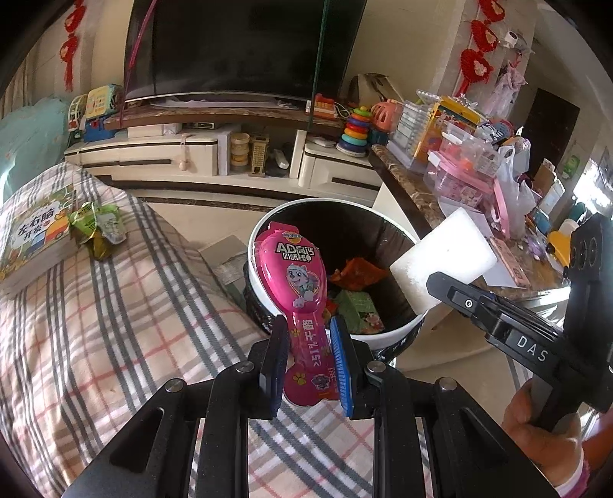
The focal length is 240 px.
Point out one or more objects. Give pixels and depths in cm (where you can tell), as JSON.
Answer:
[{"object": "white trash bin", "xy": [387, 336]}, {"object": "book", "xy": [37, 233]}, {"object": "green crumpled wrapper", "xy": [97, 228]}, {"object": "pink snack package", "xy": [293, 276], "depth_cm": 12.5}, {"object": "block", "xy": [441, 256]}, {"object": "TV stand", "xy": [215, 153], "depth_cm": 93.7}]

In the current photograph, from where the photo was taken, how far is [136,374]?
0.438 ft

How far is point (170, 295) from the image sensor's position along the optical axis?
0.633ft

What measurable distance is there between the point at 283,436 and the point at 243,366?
0.10m

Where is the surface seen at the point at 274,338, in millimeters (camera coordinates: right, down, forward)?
(-14, 32, 94)

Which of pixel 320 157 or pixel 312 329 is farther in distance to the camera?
pixel 320 157

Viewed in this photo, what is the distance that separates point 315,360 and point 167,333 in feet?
0.44

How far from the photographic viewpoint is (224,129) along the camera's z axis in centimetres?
92.3

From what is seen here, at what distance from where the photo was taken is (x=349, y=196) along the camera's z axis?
101.9 centimetres

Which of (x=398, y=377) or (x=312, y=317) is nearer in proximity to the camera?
(x=398, y=377)

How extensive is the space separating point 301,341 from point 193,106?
107.6 cm

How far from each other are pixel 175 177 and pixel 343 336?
1.21 m

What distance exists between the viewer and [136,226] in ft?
0.81

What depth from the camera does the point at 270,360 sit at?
0.08 metres

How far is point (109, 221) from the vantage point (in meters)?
0.23

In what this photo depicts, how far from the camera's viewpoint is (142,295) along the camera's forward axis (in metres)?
0.18

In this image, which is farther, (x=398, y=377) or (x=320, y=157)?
(x=320, y=157)

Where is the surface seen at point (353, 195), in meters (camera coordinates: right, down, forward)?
(0.191, -0.278, 1.013)
